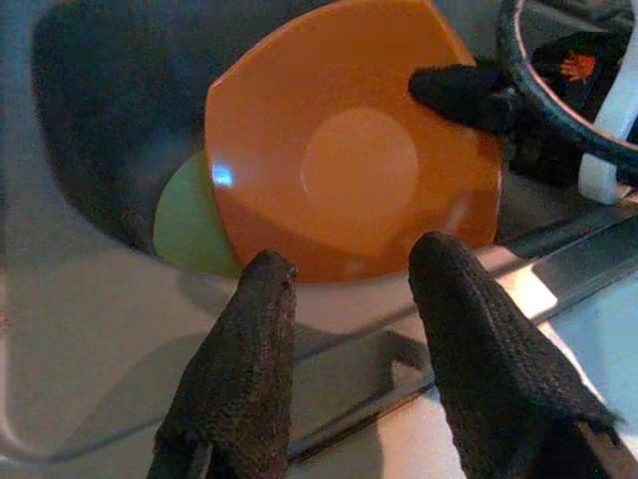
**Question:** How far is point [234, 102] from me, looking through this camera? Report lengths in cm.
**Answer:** Maybe 25.7 cm.

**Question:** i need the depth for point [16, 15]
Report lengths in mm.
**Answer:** Depth: 261 mm.

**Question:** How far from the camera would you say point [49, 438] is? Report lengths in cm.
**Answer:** I'd estimate 9.5 cm.

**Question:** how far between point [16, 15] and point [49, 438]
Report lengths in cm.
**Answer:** The distance is about 28.6 cm.

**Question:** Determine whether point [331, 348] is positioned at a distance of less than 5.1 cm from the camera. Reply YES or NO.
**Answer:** NO

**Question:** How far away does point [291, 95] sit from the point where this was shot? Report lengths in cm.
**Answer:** Point [291, 95] sits about 24.7 cm away.

